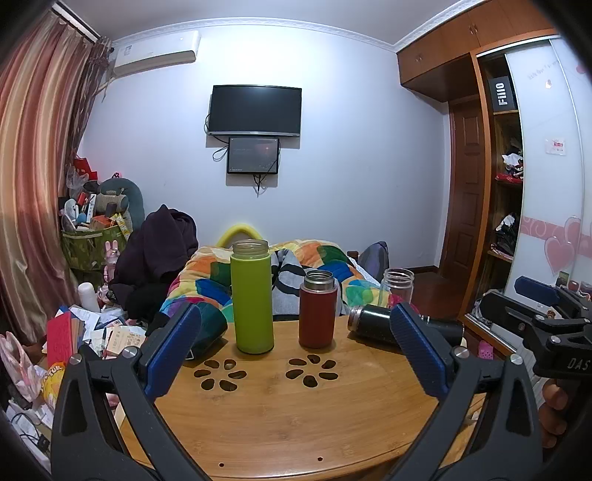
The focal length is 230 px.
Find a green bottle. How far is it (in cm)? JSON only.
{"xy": [249, 259], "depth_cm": 31.1}
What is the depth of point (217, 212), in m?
1.791
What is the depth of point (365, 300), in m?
0.701
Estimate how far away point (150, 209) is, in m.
1.652
